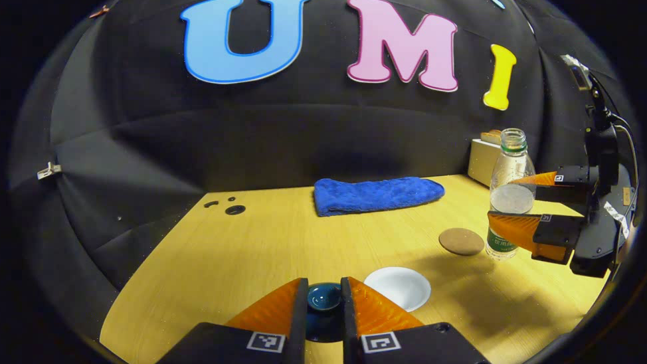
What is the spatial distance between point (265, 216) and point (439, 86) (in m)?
0.617

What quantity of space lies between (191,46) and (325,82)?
1.161 ft

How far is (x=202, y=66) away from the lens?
366 millimetres

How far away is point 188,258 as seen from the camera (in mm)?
304

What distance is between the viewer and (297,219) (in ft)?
1.487

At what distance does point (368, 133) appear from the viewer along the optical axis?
0.542 metres

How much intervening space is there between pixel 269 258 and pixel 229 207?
25.0 cm

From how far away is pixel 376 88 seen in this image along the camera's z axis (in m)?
0.481

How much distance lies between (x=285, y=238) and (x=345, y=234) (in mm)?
113

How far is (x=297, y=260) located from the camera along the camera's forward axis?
0.320 meters

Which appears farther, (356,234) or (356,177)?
(356,177)

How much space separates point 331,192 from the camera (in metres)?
0.537

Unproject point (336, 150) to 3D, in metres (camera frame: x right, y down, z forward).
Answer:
(0.034, -0.095, 0.556)

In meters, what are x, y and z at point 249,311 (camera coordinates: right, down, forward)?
(-0.039, 0.077, 0.088)

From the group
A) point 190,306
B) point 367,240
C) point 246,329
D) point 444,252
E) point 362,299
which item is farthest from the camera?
point 367,240

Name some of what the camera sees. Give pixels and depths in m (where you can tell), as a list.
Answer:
- wooden desk (240, 252): 0.338 m
- clear water bottle (509, 188)
- blue towel (376, 195): 0.522 m
- round brown coaster (461, 241): 0.323 m
- dark teal teacup lid (324, 299): 0.117 m
- white teacup (399, 287): 0.215 m

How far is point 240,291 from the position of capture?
0.246 metres

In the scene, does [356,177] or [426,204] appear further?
[356,177]
